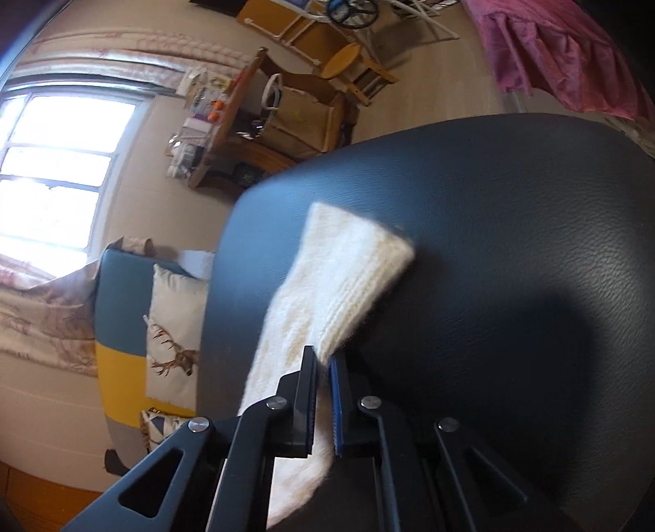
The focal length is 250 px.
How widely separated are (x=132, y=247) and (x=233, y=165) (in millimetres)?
598

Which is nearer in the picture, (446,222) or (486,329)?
(486,329)

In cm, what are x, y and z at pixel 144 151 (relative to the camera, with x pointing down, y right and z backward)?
(-66.7, -88.4, -88.0)

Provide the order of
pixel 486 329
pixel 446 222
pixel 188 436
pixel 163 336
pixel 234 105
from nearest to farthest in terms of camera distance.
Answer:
pixel 188 436
pixel 486 329
pixel 446 222
pixel 234 105
pixel 163 336

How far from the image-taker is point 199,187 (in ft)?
3.504

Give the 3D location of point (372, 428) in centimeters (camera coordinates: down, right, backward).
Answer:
(4.5, 1.6, -6.9)

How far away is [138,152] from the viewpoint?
86.7cm

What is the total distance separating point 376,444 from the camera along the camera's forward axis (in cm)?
6.4

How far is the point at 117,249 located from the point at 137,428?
82.8 centimetres

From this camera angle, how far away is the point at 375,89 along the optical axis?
0.874m

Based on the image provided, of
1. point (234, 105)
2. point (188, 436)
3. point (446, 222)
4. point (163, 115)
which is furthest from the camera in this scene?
point (163, 115)

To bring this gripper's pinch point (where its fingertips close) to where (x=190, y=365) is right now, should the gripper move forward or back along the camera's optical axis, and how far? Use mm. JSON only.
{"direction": "forward", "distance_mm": 626}

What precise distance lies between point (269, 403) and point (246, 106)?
1.085 m

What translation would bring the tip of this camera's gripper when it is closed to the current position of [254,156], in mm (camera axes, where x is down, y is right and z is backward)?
(-473, -231, -614)

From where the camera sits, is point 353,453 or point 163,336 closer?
point 353,453

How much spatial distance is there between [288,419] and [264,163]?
86.5cm

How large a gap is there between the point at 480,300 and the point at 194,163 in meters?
1.086

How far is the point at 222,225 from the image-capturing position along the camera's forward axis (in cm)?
117.4

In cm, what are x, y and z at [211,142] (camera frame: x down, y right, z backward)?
(-46.8, -36.2, -66.2)

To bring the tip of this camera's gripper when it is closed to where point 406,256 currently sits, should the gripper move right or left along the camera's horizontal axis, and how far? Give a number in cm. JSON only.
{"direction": "right", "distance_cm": 3.8}

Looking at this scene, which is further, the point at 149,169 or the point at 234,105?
the point at 149,169

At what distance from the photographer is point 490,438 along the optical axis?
66 mm

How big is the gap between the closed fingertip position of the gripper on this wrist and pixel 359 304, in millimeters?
33

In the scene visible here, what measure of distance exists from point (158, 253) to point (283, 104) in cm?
86.9

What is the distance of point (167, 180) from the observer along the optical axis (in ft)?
3.219

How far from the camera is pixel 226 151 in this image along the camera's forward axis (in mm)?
677

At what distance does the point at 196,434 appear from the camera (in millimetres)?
60
